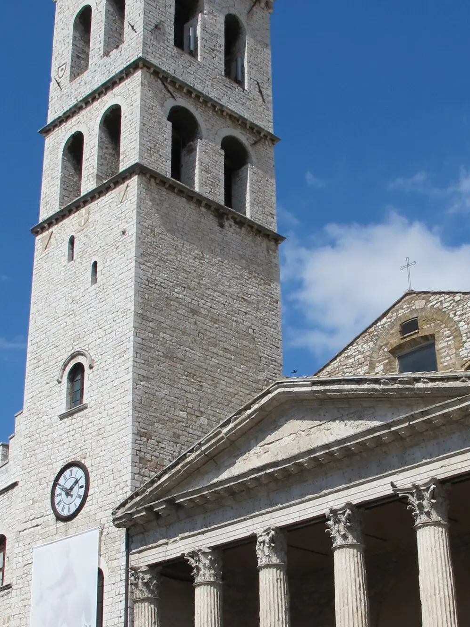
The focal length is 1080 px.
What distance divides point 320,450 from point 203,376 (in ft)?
26.7

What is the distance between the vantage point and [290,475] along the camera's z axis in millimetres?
22818

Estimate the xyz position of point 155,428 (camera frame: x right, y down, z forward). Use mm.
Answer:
(-2018, 2943, 27607)

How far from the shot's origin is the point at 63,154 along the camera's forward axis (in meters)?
34.3

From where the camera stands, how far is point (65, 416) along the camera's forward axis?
29.4 meters

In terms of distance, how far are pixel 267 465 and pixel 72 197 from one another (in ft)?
45.2

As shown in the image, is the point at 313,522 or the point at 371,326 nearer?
the point at 313,522

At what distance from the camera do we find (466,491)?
22469mm

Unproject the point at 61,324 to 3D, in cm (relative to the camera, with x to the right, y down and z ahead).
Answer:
(-492, 33, 3110)

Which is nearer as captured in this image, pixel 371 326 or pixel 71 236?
pixel 371 326

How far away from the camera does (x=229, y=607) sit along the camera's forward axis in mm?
26960

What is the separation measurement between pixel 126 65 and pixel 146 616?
52.9ft

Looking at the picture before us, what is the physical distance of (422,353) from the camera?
84.5 ft

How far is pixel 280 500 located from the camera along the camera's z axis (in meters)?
23.1

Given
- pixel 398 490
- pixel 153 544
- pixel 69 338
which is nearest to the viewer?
pixel 398 490

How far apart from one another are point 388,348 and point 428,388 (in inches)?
240

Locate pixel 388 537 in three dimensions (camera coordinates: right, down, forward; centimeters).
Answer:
(371, 540, 2567)

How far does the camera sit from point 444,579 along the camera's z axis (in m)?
19.6

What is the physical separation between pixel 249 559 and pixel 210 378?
17.5 ft

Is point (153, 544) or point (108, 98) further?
point (108, 98)

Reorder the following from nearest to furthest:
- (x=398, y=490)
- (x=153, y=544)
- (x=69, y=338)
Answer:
(x=398, y=490), (x=153, y=544), (x=69, y=338)

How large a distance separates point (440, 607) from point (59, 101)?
22.3 meters

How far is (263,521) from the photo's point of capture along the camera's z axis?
23245mm
